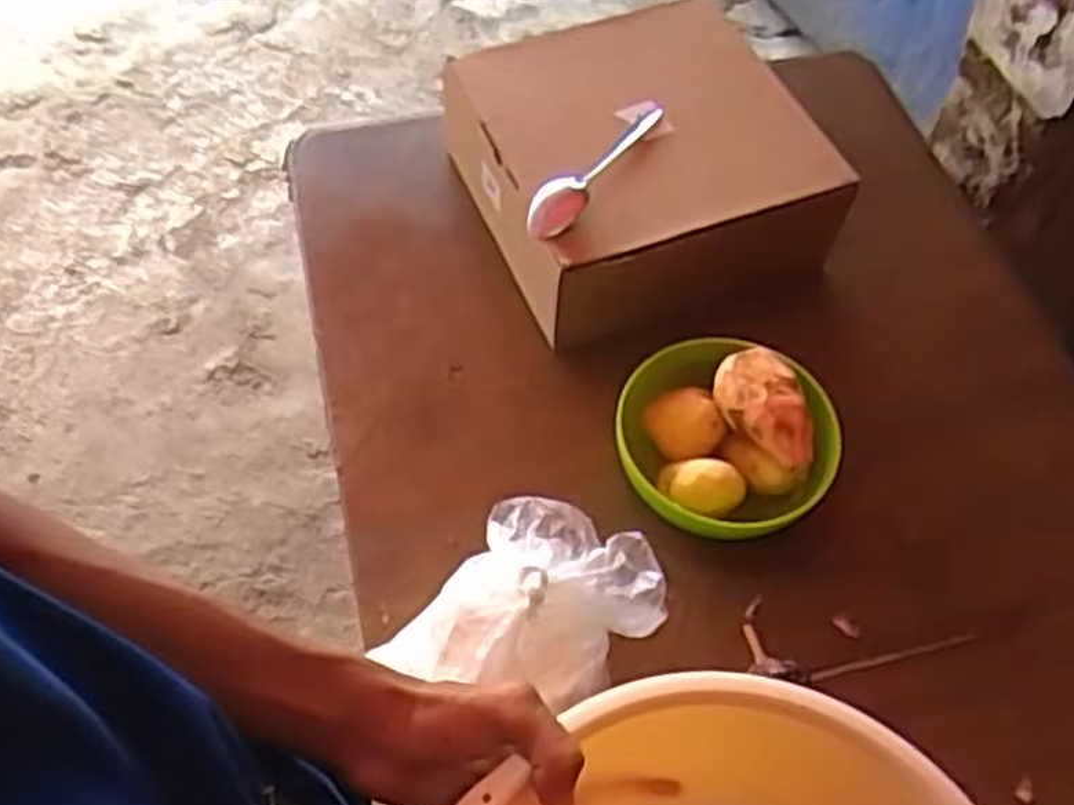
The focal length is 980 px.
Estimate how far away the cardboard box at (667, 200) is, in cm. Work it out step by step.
Edges: (479, 216), (805, 109)
Real size ≈ 29.3 cm
Apparent size = sqrt((805 - 479)^2 + (216 - 109)^2) = 343 px
Distance from the camera = focal length * real size / apparent size = 980 * 29.3 / 343 = 83.7 cm
